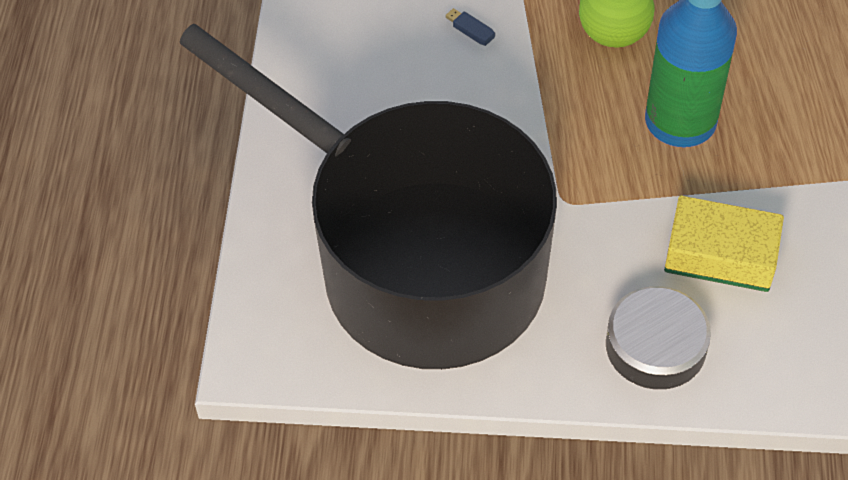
**In the actual world, the plug @ (471, 26) is how far from the can @ (657, 338), in cm?**
39

**What is the distance between the camera and the sponge @ (724, 243), in cm?**
138

**Relative to the camera, is the can @ (657, 338) nearer than the spot at pixel (228, 164)?**
Yep.

